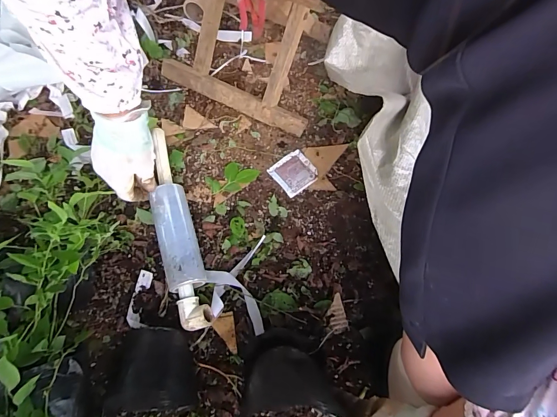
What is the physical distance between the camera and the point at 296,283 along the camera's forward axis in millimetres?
496

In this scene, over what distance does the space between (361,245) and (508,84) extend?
16.85 inches

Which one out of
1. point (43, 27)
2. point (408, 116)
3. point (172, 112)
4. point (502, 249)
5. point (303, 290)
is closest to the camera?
point (502, 249)

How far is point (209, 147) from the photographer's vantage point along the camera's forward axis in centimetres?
59.3

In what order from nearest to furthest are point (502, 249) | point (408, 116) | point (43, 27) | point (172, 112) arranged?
point (502, 249) < point (43, 27) < point (408, 116) < point (172, 112)

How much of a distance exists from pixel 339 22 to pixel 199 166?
341 millimetres

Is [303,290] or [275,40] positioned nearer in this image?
[303,290]

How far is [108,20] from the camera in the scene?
1.085ft

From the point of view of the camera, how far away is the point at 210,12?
22.14 inches

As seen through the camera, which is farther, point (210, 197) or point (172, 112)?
point (172, 112)

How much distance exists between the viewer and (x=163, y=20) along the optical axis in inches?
26.75

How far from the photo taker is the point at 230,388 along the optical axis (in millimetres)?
438

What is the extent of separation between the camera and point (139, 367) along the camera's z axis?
1.280 ft

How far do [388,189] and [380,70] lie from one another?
9.71 inches

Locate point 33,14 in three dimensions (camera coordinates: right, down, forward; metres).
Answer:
(-0.213, -0.169, 0.293)

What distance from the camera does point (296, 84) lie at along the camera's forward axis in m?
0.645

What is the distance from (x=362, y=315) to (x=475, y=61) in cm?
41.3

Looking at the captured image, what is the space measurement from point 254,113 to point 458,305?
0.479m

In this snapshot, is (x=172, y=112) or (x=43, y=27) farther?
(x=172, y=112)

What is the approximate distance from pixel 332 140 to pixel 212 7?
0.292 m

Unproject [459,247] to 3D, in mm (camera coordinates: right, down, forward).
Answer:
(84, 18, 167)

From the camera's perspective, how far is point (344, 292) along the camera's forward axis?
1.613 ft

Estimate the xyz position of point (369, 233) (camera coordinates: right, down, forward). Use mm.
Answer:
(137, 38, 536)
